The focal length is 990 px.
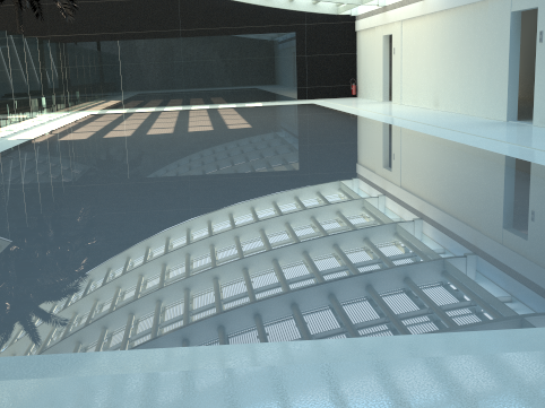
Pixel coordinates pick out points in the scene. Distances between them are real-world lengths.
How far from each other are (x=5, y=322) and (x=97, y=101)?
1405 inches

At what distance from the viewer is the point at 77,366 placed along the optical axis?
489cm

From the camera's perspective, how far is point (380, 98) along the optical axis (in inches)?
1478

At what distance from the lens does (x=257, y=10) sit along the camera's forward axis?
4224 centimetres

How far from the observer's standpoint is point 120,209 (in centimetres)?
1094

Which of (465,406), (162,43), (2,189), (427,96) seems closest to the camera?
(465,406)

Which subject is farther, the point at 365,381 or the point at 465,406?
the point at 365,381

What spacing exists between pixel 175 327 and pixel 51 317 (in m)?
0.89

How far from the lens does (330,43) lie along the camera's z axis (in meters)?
42.6

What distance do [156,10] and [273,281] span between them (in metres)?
36.3

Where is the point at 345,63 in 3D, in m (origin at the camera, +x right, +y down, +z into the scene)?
(3.00, -5.67, 42.80)

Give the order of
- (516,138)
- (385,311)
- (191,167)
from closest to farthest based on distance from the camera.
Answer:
1. (385,311)
2. (191,167)
3. (516,138)

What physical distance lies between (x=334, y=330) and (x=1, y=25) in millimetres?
38574

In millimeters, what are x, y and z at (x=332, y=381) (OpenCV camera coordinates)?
(276, 799, 4420)

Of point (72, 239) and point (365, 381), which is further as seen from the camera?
point (72, 239)

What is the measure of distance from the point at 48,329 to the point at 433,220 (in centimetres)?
454

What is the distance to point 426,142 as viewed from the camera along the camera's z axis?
1822cm

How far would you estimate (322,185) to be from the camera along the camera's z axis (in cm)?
1237

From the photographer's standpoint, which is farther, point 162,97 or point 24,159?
point 162,97

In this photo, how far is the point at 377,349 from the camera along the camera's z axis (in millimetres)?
5011

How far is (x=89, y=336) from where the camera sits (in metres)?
5.55

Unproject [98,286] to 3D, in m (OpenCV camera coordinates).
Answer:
(-1.22, 0.58, 6.91)

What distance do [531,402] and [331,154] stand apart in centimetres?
1281
